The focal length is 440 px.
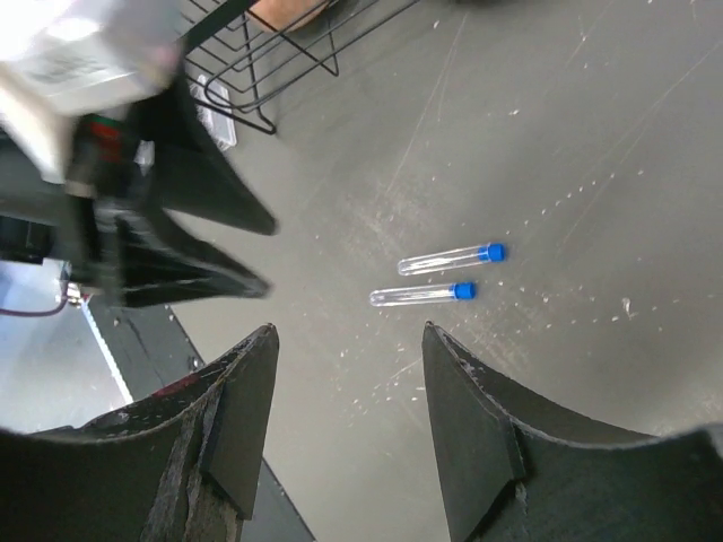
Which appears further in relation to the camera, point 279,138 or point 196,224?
point 196,224

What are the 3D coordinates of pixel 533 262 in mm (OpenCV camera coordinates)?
(122, -9, 313)

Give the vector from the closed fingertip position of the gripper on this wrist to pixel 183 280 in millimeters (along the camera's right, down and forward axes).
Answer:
(-90, -17, 83)

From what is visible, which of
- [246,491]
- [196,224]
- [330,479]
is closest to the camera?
[246,491]

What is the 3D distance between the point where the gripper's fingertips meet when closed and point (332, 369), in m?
0.251

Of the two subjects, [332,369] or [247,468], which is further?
[332,369]

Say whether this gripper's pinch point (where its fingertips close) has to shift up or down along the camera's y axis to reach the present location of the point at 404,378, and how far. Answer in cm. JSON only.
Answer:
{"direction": "down", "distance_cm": 6.3}

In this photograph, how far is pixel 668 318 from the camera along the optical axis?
0.882 feet

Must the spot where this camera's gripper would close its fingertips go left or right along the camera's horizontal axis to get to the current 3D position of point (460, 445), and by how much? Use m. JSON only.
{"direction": "right", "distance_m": 0.025}

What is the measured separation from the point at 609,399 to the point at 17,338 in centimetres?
82.2

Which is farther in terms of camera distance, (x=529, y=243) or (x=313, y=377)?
(x=313, y=377)

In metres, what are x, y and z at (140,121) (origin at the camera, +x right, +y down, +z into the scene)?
(-0.105, -0.073, 0.209)

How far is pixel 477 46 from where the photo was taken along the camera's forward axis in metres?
0.353

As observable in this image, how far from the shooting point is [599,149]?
11.78 inches

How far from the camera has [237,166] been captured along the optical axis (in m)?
0.483

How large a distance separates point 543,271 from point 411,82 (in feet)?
0.649

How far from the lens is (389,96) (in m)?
0.392

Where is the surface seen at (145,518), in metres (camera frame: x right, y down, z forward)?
(-0.030, 0.034, 0.061)

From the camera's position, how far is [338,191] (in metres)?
0.409

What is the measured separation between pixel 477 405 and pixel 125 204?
15.2cm

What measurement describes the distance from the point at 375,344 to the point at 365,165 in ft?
0.521

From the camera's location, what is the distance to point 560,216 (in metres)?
0.307

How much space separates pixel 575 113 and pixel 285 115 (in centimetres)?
27.6

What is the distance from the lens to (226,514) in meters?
0.091

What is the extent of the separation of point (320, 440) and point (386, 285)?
151 millimetres

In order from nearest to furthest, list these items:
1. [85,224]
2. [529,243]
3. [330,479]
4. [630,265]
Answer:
[85,224], [630,265], [529,243], [330,479]

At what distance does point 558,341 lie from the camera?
0.982 ft
